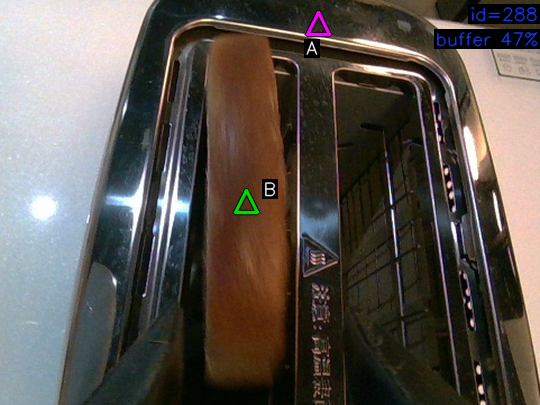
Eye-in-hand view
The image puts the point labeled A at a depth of twenty centimetres.
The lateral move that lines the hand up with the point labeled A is three centimetres to the right.
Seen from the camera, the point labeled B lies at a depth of eleven centimetres.
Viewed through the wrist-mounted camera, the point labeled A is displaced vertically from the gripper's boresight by five centimetres up.
